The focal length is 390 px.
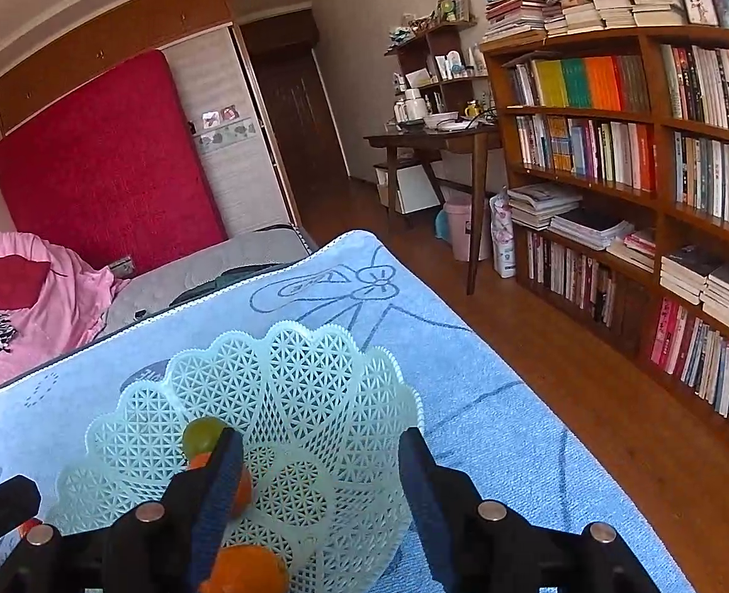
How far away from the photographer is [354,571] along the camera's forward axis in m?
0.13

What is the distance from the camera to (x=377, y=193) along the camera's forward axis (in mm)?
4193

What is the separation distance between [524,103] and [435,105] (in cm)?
83.2

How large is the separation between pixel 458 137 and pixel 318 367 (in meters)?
1.54

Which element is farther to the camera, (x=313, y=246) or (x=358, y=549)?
(x=313, y=246)

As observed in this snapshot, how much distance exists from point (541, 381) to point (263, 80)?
510.4cm

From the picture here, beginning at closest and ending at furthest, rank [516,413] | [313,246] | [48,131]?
1. [516,413]
2. [313,246]
3. [48,131]

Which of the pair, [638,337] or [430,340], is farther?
[638,337]

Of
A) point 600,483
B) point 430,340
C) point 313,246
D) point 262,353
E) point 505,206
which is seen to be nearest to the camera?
point 600,483

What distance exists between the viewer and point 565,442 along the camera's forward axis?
191 mm

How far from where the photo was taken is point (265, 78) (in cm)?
463.1

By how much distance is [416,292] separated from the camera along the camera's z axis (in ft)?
1.19

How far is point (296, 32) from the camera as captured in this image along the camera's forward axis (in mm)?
4134

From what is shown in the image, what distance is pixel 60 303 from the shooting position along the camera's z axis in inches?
53.43

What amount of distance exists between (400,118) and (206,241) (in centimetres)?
174.4

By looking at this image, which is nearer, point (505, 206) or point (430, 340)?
point (430, 340)

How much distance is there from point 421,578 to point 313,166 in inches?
217.79

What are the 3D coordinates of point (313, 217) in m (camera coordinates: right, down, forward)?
(-0.501, -0.802, 3.821)

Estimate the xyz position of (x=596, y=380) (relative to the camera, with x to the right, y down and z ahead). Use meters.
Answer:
(0.810, 0.261, 1.143)

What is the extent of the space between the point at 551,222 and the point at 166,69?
2798mm

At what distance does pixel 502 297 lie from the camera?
174.7 centimetres

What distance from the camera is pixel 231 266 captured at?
67.50 inches

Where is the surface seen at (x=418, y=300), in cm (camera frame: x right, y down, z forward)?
(4.9, 0.3, 34.9)
